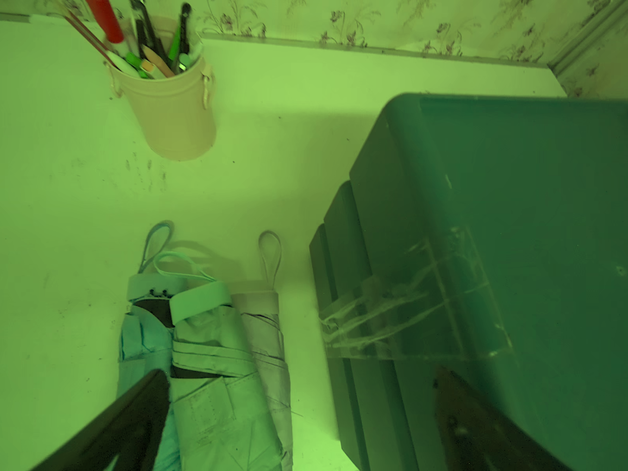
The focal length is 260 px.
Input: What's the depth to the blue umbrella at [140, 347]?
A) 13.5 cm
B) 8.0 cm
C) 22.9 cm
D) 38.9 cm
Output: C)
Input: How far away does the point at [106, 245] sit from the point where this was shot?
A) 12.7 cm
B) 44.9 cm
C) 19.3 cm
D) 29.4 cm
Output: D)
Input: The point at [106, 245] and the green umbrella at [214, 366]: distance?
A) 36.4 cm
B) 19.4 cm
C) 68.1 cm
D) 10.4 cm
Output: B)
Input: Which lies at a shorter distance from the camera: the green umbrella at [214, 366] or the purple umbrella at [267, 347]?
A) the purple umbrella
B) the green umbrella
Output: B)
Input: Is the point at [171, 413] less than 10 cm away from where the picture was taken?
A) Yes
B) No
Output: B)
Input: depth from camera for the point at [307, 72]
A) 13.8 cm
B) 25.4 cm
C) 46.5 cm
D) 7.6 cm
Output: C)
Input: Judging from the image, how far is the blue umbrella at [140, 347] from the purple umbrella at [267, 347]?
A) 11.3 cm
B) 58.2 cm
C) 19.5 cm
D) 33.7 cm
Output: A)
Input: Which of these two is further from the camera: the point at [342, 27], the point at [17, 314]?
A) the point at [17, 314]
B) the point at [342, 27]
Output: B)
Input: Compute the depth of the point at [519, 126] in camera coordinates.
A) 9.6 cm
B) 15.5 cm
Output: B)
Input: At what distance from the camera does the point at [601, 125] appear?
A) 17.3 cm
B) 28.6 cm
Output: A)
